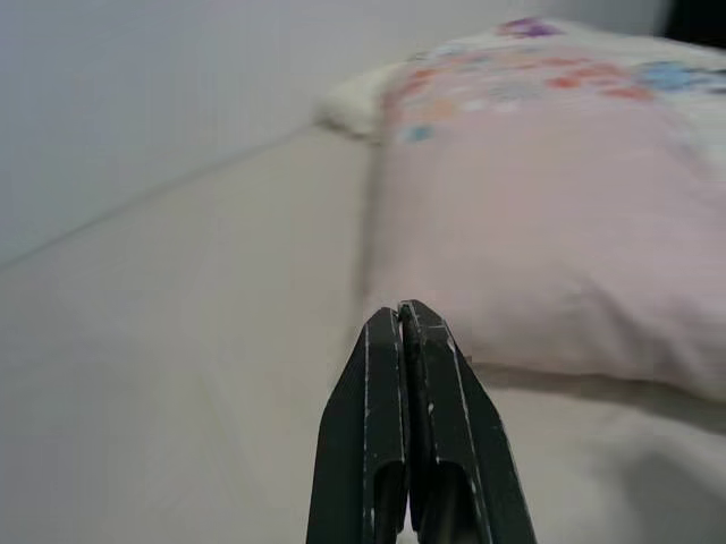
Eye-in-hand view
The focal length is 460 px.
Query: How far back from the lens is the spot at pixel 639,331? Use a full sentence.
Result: From where the picture was taken, the spot at pixel 639,331 is about 343 millimeters away.
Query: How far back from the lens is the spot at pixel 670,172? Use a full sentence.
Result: From where the picture was taken, the spot at pixel 670,172 is about 417 millimeters away.
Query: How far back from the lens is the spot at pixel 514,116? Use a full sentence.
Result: From where the picture was taken, the spot at pixel 514,116 is about 494 millimeters away.
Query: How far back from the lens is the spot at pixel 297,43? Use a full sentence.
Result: From where the picture was taken, the spot at pixel 297,43 is about 830 millimeters away.
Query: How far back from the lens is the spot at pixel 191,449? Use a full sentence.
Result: From where the picture was taken, the spot at pixel 191,449 is about 458 millimeters away.
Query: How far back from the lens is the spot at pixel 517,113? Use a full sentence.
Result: From where the picture was taken, the spot at pixel 517,113 is about 495 millimeters away.
